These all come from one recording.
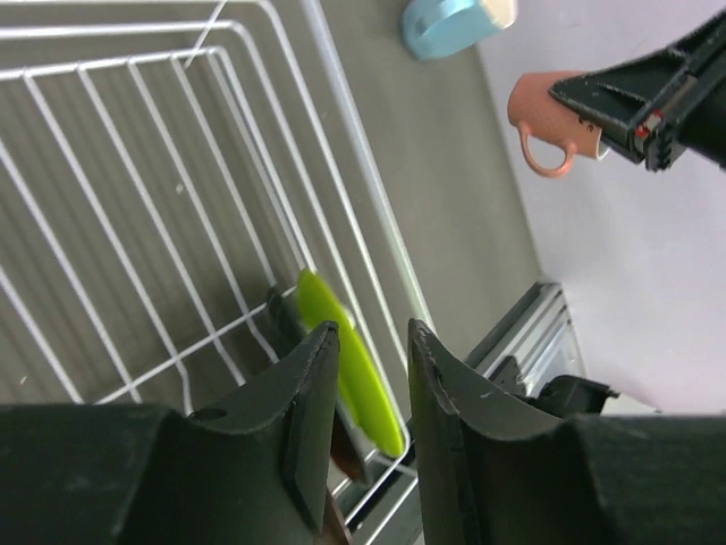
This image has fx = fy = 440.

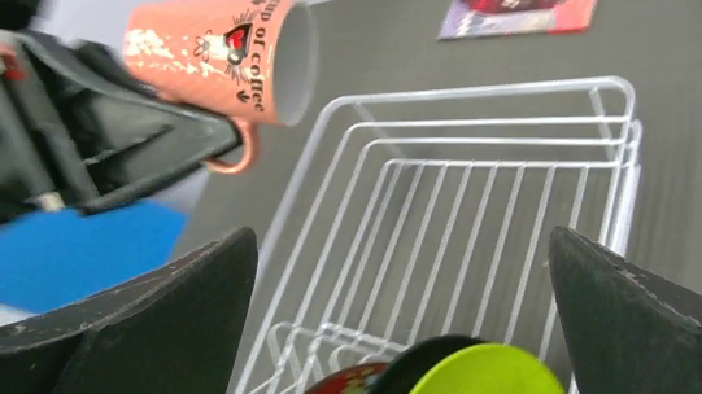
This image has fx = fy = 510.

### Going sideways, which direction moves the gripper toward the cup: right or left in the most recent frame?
left

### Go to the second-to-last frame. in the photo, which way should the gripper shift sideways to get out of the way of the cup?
left

